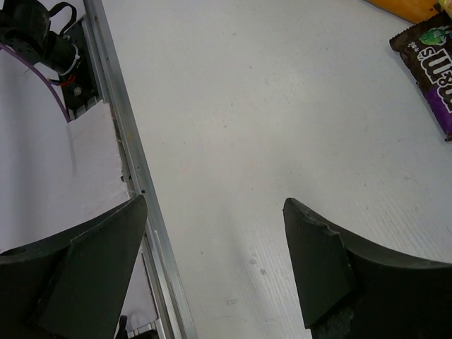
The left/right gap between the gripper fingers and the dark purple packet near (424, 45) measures 20.6 centimeters right.
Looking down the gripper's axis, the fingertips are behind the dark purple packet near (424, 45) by 19.5 centimeters.
